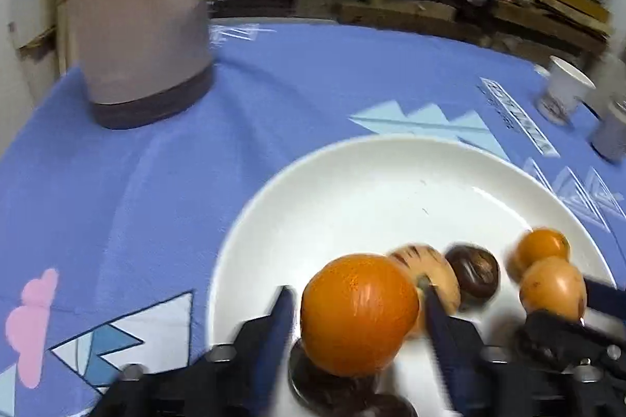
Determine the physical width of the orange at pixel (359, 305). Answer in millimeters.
40 mm wide.

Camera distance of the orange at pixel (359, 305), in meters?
0.097 m or so.

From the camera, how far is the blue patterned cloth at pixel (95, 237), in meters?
About 0.169 m.

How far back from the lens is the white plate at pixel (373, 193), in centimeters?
About 22.1 cm.

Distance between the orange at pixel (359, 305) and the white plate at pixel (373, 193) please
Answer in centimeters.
Roughly 13.1 cm in a straight line.

